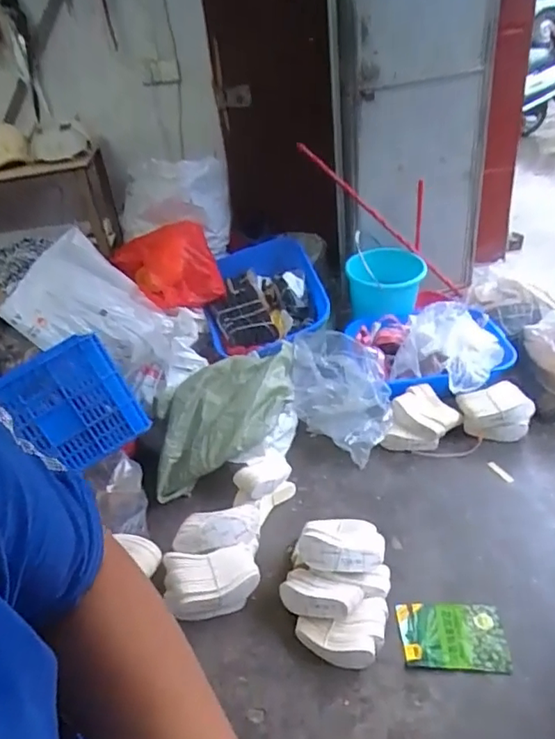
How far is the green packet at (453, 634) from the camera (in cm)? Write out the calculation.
Opposite edges: (399, 636), (506, 639)
Physical size ≈ 27.0 cm
Size in pixels = √((506 − 399)² + (639 − 636)²) = 107 px
Focal length ≈ 550 px
Depth = focal length × physical size ÷ size in pixels = 550 × 27.0 ÷ 107 = 138.8 cm
